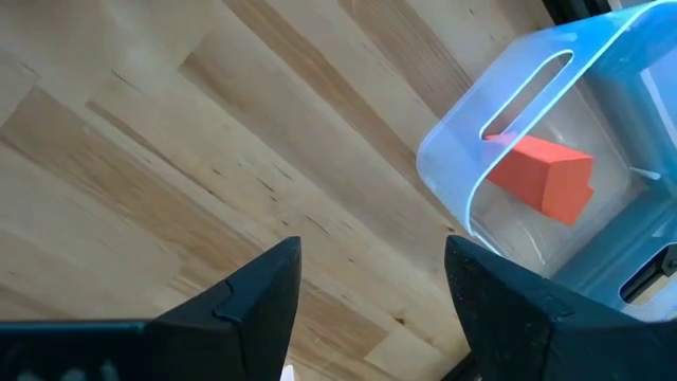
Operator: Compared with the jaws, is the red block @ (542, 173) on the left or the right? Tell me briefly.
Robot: My answer: right.
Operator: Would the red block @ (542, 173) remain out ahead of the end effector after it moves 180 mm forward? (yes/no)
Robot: no
